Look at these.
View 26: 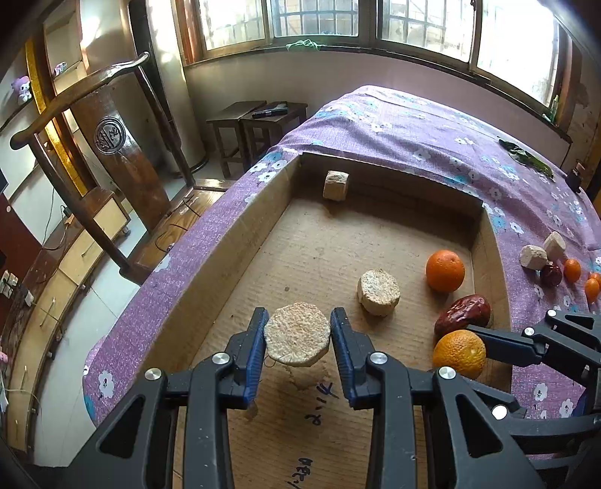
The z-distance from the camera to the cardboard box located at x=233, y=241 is 0.163m.
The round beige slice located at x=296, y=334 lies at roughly 0.102m from the camera.
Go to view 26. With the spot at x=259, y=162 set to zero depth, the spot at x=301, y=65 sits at 0.760m.
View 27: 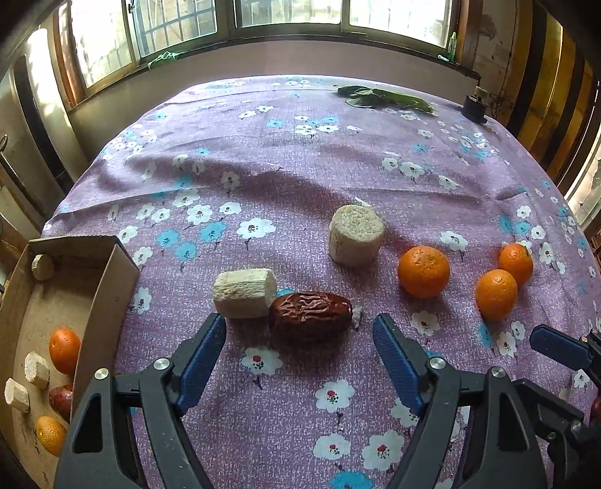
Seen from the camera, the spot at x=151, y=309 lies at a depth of 0.134m.
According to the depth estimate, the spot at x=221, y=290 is 0.117m from the camera.
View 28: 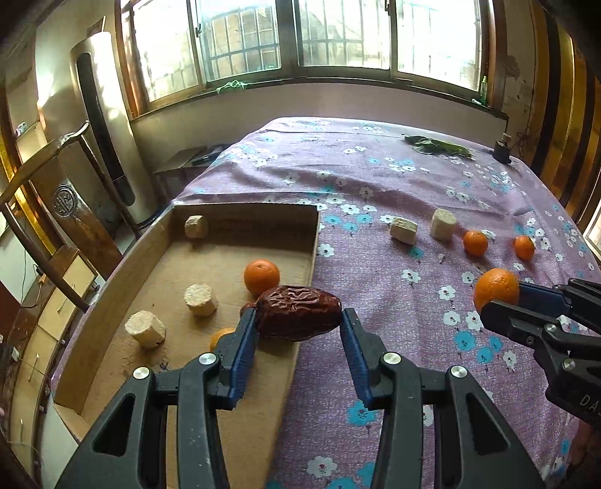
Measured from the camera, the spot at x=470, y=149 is 0.498m away.
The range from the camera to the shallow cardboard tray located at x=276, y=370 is 0.165m.
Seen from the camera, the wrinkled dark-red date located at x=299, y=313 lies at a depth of 0.103m.
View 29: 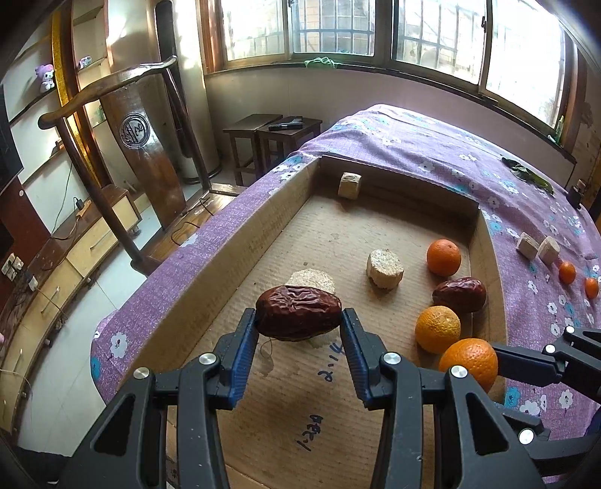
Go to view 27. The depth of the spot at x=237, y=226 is 0.173m.
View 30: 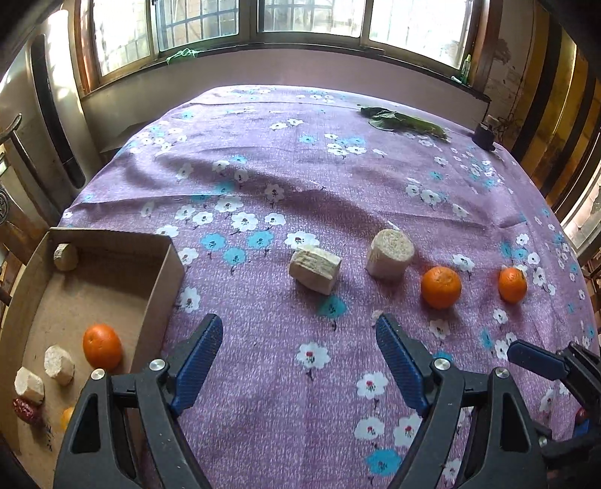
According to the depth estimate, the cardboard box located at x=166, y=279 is 0.137m from the camera.
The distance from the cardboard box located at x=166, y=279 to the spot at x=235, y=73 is 1.269m.
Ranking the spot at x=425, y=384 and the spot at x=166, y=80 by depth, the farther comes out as the spot at x=166, y=80.
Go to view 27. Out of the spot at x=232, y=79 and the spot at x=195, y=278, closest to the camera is the spot at x=195, y=278.
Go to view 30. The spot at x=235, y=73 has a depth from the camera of 0.912m.
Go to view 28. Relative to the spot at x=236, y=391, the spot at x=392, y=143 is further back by 0.420m.
